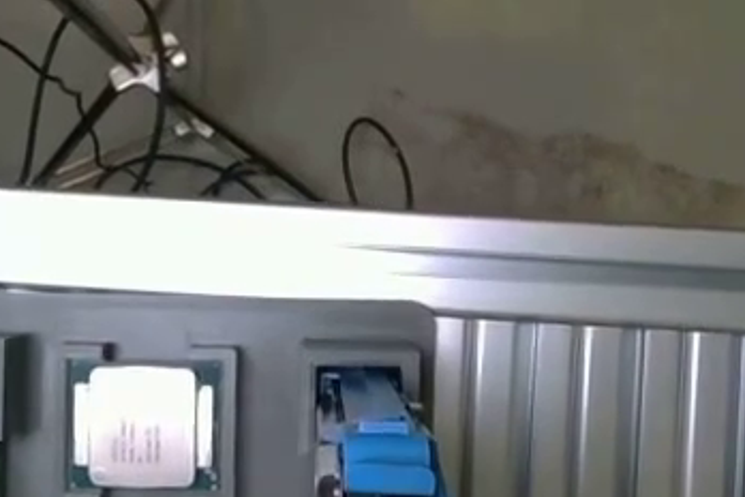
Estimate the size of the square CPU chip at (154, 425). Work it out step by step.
Real size ~ 5.1 cm
Edge pixels: (71, 425), (217, 425)
Size in pixels = 217 - 71 = 146 px
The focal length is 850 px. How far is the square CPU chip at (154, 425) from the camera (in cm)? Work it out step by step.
Depth = focal length * real size / size in pixels = 850 * 5.1 / 146 = 29.7 cm
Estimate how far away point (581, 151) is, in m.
1.165
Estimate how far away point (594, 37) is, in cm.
117.4
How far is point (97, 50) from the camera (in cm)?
119.1
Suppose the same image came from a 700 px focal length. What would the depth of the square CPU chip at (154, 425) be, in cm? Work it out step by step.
Depth = focal length * real size / size in pixels = 700 * 5.1 / 146 = 24.5 cm
